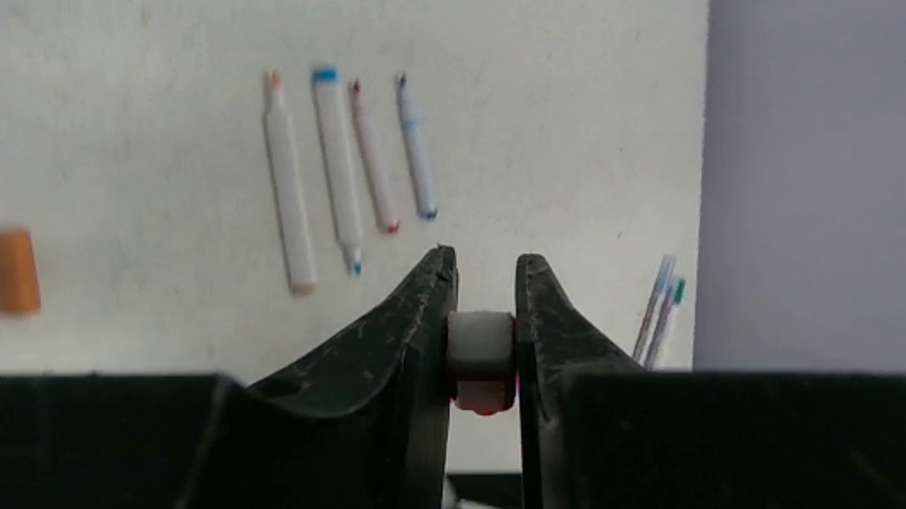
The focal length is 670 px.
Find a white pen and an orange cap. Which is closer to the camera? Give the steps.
White pen: pixel (326, 75), depth ≈ 33.7 cm
Orange cap: pixel (16, 286), depth ≈ 23.7 cm
Compare the depths: 23.7 < 33.7
Answer: orange cap
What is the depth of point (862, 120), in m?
0.711
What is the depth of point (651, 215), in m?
0.658
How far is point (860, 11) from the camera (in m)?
0.707
